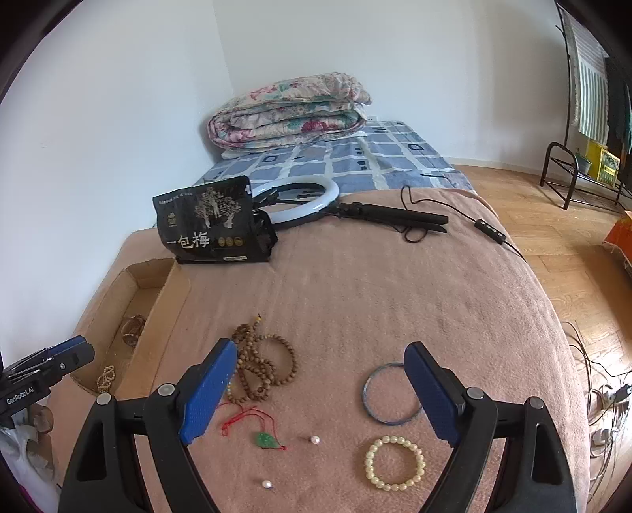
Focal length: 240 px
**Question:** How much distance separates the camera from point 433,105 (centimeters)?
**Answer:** 113.0

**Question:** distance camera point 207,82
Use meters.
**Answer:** 0.884

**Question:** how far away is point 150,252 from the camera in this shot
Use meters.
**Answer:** 0.516

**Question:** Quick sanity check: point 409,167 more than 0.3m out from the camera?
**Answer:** Yes.

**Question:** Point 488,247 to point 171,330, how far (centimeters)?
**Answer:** 55.0

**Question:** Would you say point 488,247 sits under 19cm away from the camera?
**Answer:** No.

